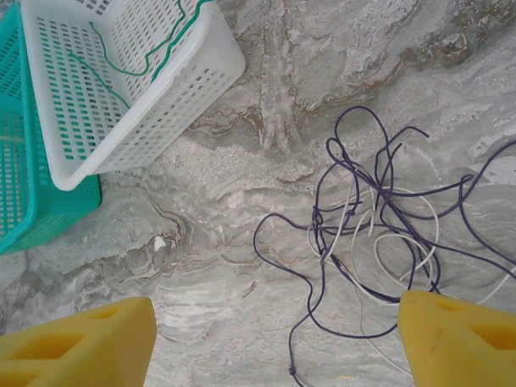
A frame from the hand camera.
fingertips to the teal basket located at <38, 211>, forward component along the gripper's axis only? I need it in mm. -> 274 mm.
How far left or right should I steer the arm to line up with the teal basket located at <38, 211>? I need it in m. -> 0.281 m to the left.
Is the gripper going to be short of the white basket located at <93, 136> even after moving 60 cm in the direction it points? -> No.
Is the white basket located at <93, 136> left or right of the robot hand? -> Left.
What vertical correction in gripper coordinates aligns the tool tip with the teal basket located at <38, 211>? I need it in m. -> 0.126 m down.
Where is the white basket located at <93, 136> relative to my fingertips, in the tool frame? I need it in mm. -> 222 mm to the left, 49 mm down and 327 mm forward.
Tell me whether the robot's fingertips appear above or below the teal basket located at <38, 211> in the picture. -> Below.
